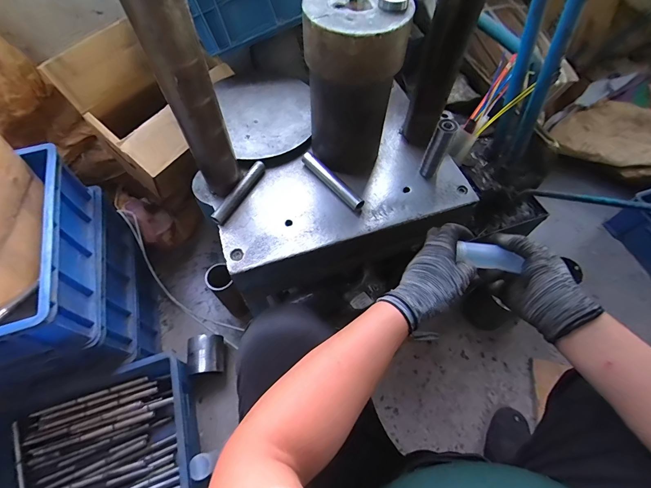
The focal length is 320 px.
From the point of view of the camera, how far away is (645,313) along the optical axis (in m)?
1.057

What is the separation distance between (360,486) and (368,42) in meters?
0.547

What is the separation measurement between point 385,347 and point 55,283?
0.554m

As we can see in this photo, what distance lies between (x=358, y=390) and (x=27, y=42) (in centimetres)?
111.0

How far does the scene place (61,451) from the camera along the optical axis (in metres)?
0.740

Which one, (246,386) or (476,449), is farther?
(476,449)

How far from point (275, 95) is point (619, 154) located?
1233 mm

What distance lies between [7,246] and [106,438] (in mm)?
493

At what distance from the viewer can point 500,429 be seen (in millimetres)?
749

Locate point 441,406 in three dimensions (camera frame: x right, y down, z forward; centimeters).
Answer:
(29.8, 41.8, 83.5)

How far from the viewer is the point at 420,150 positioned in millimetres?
656

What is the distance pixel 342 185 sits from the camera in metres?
0.577

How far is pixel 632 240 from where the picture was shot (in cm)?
105.8

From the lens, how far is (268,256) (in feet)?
1.727

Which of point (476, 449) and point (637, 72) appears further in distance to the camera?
point (637, 72)

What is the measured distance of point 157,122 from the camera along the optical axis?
67.1 centimetres

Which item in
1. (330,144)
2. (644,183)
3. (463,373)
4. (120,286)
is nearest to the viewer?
(330,144)

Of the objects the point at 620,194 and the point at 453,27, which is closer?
the point at 453,27

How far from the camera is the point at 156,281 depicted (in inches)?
37.03

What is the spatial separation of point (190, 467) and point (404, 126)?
81.8 centimetres

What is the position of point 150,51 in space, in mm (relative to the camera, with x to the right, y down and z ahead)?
(-197, -217, 366)

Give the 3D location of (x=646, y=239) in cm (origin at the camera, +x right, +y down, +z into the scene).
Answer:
(100.6, -1.3, 101.9)

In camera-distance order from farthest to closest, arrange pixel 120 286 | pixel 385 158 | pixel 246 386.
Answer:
pixel 120 286, pixel 385 158, pixel 246 386
